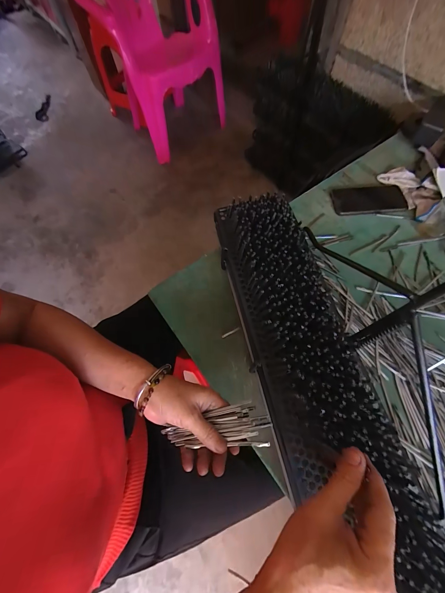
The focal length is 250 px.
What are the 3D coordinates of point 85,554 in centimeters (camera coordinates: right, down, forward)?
(-12.2, 22.9, 21.9)

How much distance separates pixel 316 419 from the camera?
0.288 m

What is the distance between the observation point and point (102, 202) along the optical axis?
4.946 ft

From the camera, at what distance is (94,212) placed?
4.903 feet

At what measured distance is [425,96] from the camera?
810mm

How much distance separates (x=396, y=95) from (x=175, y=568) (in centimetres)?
181.4

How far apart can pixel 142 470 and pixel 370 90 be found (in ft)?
4.235

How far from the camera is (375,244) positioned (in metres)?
0.535

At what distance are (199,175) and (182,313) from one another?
4.192ft

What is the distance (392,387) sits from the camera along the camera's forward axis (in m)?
0.416

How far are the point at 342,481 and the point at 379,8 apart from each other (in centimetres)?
121.2

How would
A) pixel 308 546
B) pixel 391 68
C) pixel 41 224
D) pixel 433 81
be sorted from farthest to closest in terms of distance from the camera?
pixel 41 224, pixel 391 68, pixel 433 81, pixel 308 546

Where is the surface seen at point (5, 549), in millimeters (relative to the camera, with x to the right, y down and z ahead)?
(-154, 179, 174)

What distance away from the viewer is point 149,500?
35.8 centimetres

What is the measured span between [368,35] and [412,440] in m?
1.187

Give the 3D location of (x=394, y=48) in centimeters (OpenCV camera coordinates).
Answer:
(54.6, -79.0, 78.2)

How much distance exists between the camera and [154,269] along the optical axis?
48.17 inches

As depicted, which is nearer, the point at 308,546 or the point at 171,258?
the point at 308,546

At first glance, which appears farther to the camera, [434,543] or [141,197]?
[141,197]

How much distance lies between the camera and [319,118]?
103.6 cm

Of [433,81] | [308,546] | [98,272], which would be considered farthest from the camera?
[98,272]

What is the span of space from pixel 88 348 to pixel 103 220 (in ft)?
4.589

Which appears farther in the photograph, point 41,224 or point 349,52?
point 41,224
